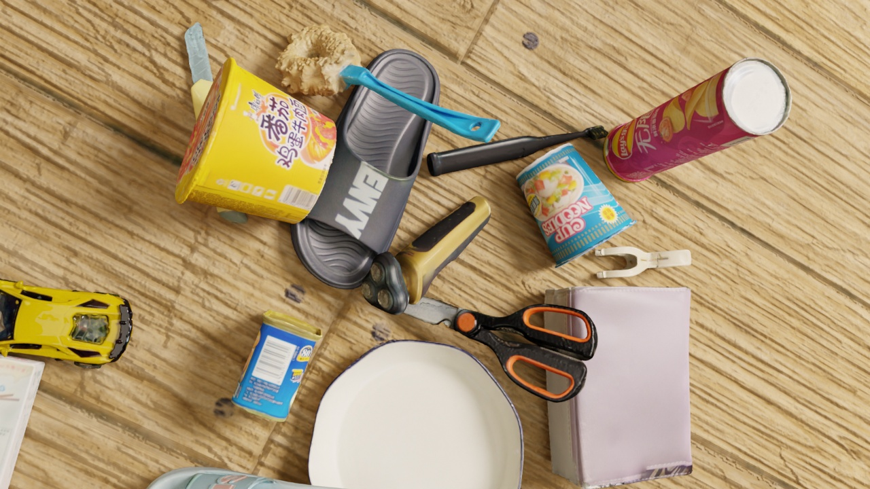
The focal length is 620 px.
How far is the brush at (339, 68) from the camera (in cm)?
60.4
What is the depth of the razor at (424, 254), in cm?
63.9
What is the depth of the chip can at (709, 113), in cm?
63.4
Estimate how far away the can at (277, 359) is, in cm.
58.6
